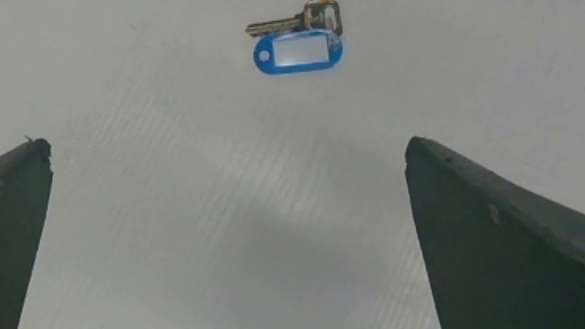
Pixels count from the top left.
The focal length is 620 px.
The sideways direction that takes the gripper away from the blue-tagged key located at (306, 50) is left.
Shifting the silver key located at (321, 13) onto where the blue-tagged key located at (306, 50) is means going, along the camera's axes, 1 cm to the left, 2 cm down and 0 cm back.
